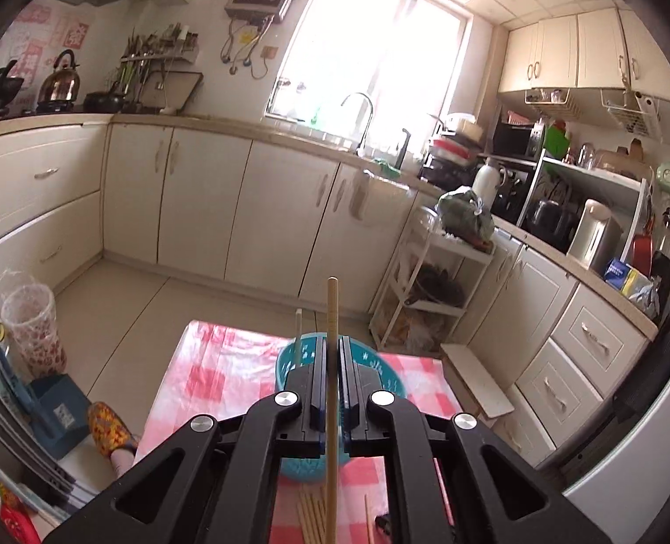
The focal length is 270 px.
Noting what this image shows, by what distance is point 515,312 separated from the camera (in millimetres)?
894

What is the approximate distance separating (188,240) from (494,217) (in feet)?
4.722

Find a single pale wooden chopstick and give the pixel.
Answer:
(332, 325)

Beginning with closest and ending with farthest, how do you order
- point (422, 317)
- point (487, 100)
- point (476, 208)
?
1. point (476, 208)
2. point (422, 317)
3. point (487, 100)

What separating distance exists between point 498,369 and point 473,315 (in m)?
0.294

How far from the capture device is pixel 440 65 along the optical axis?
136.5cm

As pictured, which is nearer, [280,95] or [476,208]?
[476,208]

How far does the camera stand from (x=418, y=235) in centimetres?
107.3

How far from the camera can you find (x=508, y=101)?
1.295 m

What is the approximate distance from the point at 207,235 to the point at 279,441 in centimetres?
121.5

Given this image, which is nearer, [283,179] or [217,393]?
[217,393]

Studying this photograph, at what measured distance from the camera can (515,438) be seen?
67.5cm

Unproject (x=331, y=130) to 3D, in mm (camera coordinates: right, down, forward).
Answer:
(-14, -872, 1501)

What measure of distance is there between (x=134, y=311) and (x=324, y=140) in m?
1.366

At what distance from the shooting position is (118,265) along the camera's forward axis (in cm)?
110.4

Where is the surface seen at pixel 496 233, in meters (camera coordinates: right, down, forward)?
(0.739, -0.177, 1.074)

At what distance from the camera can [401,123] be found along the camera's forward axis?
153.0 centimetres

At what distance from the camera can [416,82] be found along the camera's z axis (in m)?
1.419
